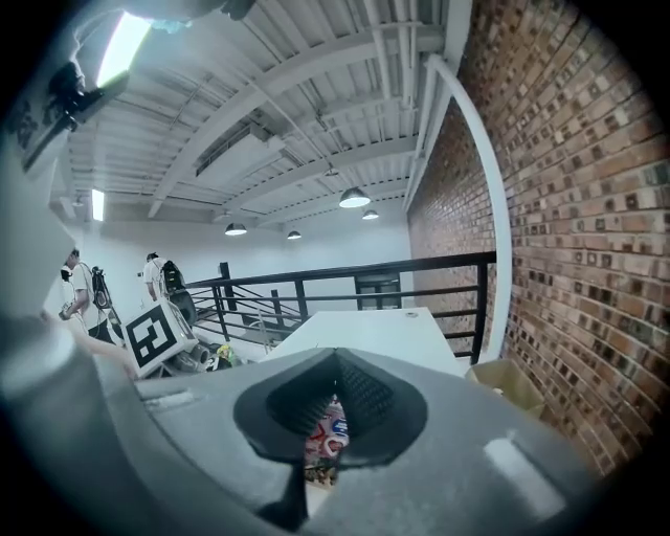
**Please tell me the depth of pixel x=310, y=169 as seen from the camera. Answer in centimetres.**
280cm

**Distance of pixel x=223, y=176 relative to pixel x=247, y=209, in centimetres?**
299cm

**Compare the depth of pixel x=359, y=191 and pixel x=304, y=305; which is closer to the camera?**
pixel x=304, y=305

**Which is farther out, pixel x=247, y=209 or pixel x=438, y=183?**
pixel x=247, y=209

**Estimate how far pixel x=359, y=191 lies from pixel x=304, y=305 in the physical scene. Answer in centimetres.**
193cm

